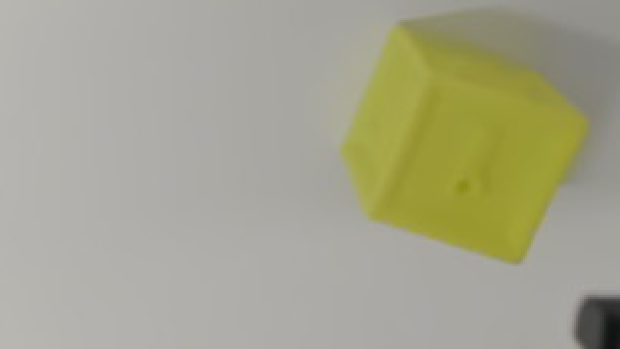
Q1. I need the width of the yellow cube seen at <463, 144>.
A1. 7.0 cm.

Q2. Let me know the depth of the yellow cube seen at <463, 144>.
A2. 32.3 cm.

